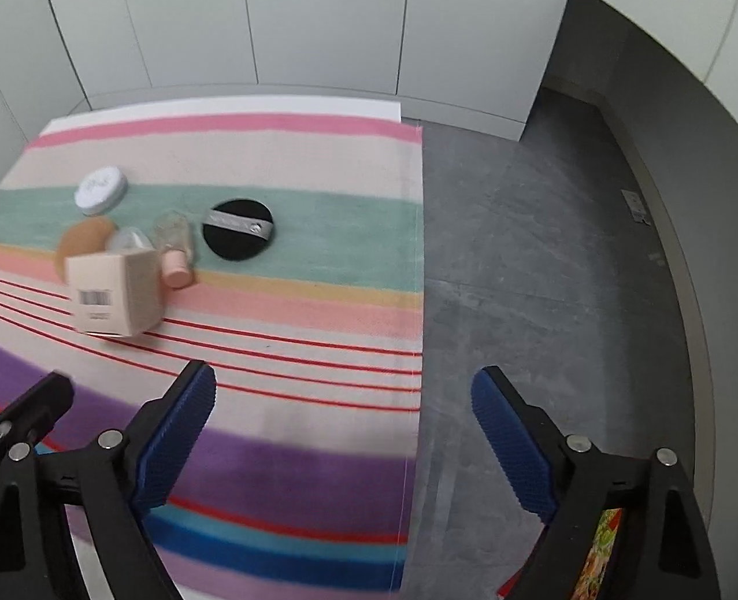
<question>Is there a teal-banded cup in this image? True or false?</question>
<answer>false</answer>
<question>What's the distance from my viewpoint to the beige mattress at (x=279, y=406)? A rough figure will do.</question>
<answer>beige mattress not found</answer>
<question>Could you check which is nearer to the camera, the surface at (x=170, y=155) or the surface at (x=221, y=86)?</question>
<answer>the surface at (x=170, y=155)</answer>
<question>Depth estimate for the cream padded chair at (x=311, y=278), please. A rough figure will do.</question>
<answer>not in view</answer>
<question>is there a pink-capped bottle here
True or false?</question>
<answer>true</answer>
